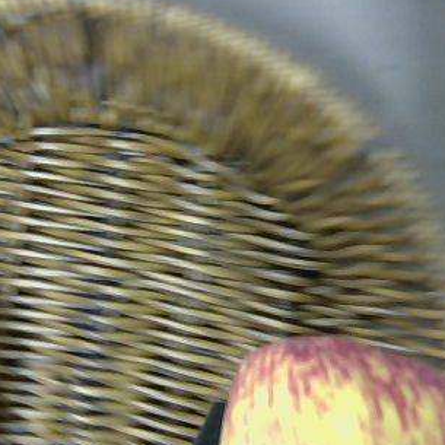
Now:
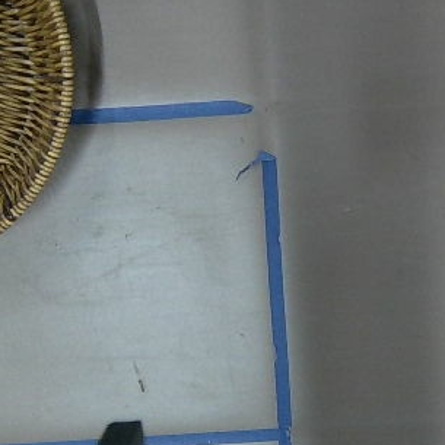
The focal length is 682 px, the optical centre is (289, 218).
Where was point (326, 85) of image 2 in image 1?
out of view
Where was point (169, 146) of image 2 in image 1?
out of view
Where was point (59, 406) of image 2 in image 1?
out of view
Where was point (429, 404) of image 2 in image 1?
out of view
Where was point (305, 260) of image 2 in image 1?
out of view
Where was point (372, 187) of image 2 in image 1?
out of view
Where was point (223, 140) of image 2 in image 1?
out of view
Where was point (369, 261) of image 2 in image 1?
out of view
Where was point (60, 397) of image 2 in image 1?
out of view
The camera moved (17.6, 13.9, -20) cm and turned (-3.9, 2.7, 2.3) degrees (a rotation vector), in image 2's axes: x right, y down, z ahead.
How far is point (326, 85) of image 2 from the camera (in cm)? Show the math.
Same point in image 1: out of view, so can't triangulate
Depth ≈ 44.7 cm
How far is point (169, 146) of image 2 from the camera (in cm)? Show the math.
Same point in image 1: out of view, so can't triangulate
Depth ≈ 45.4 cm
